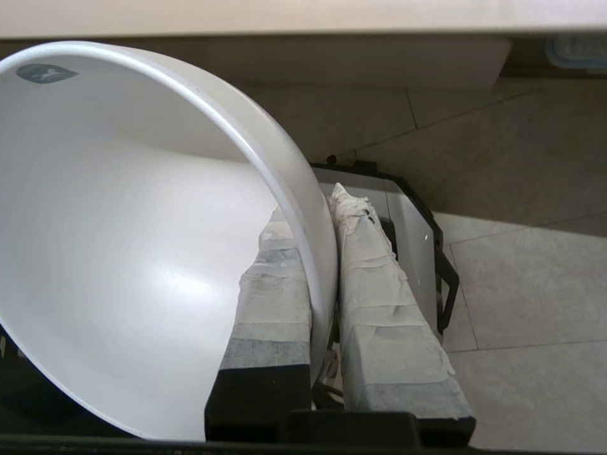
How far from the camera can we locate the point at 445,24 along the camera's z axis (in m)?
0.239

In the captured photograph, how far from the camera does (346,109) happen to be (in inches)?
47.41

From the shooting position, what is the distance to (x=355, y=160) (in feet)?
4.050

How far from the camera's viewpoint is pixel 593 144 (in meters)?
0.996

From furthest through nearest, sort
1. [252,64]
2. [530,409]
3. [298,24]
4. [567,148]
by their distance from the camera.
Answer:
[530,409], [567,148], [252,64], [298,24]

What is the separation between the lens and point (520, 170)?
1071mm

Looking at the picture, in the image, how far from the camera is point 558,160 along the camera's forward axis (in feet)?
3.383

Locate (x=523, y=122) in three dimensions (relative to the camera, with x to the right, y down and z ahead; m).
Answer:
(0.551, -0.265, 1.042)

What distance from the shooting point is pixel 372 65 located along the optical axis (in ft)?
1.350

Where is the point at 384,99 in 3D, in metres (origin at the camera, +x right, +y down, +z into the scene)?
(0.225, -0.360, 1.155)

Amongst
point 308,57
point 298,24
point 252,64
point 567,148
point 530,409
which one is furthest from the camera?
point 530,409

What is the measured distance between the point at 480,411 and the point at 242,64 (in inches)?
49.42

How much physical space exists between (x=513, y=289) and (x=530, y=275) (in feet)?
0.191

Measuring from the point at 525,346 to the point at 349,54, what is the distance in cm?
113.6

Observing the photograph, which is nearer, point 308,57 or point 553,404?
point 308,57

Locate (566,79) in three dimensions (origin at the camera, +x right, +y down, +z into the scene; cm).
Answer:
(60.8, -34.4, 96.1)

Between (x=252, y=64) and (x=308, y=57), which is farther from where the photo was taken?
(x=252, y=64)

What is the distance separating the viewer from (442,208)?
3.843 ft

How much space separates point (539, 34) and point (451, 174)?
0.956 metres

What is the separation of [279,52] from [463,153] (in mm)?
878

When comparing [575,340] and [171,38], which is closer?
[171,38]

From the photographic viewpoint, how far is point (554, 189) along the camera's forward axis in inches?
41.43

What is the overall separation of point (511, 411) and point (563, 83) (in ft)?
3.069
